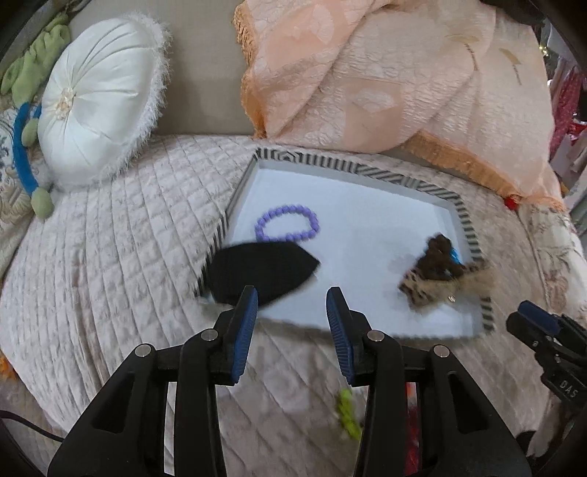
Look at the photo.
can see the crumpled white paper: No
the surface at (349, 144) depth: 35.9 centimetres
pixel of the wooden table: Not in the image
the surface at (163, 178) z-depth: 32.0 centimetres
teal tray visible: No
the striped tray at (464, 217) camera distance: 26.9 centimetres
